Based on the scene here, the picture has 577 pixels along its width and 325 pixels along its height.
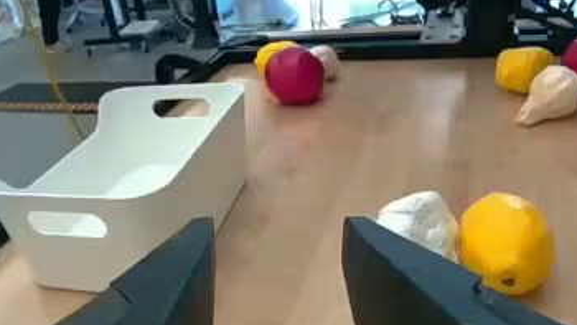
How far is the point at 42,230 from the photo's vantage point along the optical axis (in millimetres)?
334

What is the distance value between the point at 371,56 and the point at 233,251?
17.44 inches

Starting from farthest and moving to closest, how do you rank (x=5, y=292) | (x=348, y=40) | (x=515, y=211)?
(x=348, y=40)
(x=5, y=292)
(x=515, y=211)

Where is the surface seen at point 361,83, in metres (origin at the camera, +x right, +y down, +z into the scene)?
(0.088, -0.097, 0.662)

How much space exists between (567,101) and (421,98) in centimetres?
14.3

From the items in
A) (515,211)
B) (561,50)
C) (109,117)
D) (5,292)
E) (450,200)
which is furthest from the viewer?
(561,50)

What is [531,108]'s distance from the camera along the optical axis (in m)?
0.51

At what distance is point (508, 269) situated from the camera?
299mm

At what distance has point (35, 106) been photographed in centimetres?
338.8

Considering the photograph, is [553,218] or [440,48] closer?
[553,218]

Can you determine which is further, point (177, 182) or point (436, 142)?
point (436, 142)

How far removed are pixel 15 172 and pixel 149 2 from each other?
293.5 centimetres

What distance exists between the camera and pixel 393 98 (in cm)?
60.6

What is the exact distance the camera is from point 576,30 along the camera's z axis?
2.156 ft

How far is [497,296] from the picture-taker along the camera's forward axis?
0.07 m

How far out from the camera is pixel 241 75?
0.75m

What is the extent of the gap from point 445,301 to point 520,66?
543mm

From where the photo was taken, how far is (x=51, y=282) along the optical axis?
35.5 cm

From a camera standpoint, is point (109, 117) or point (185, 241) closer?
point (185, 241)

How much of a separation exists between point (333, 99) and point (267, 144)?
0.12 meters

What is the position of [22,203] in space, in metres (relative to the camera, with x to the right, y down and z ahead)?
(-0.166, 0.026, 0.319)

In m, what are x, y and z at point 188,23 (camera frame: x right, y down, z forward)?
(-0.882, -1.219, 4.628)

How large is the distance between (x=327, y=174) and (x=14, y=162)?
2620mm
